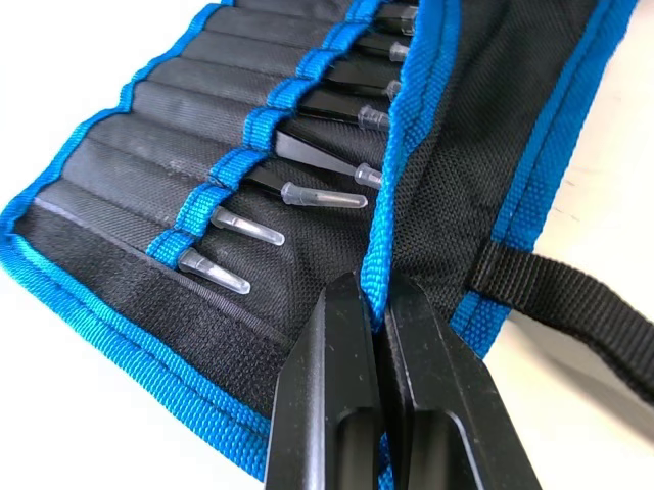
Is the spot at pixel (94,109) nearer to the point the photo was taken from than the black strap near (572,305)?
No
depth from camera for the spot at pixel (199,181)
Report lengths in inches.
5.0 in
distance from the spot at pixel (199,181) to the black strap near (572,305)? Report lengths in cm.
10.9 cm
